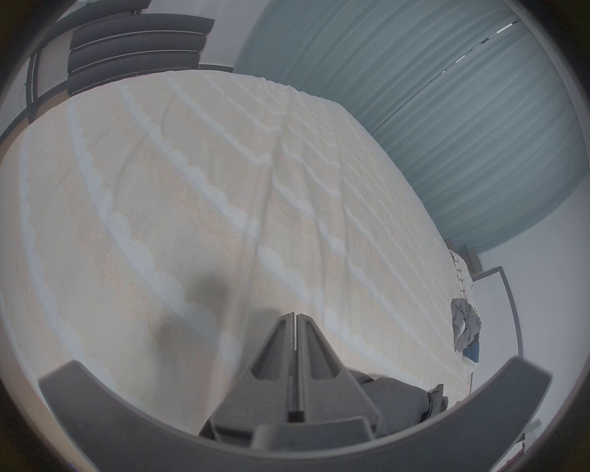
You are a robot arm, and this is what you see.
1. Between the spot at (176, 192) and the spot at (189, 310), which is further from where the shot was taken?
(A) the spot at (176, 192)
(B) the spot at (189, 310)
A
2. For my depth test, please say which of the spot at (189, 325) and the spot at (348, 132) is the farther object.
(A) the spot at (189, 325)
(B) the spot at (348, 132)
B
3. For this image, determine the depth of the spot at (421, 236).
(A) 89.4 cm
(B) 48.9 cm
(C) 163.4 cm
B
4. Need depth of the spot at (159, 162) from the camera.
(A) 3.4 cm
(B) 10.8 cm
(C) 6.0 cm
B
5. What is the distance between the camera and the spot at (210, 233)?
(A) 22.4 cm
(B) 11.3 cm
B
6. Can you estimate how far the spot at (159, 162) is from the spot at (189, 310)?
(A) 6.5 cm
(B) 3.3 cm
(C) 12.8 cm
C
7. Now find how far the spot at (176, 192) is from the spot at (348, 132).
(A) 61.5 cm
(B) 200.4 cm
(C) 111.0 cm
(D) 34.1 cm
A
